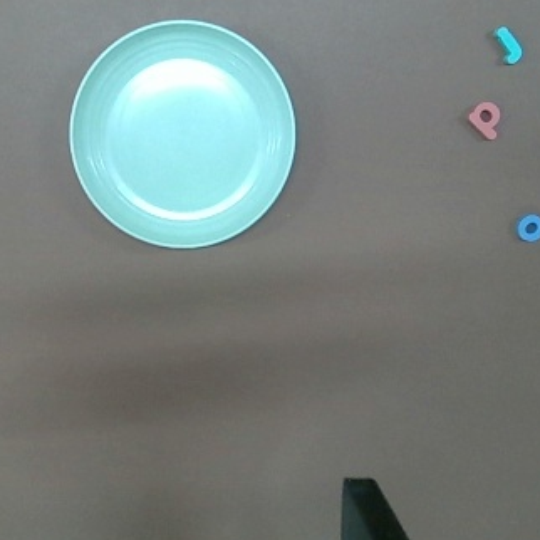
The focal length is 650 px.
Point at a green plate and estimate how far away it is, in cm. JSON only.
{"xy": [183, 135], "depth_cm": 58.4}
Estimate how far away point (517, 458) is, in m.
0.651
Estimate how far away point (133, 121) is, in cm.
58.2
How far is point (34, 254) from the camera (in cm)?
61.5
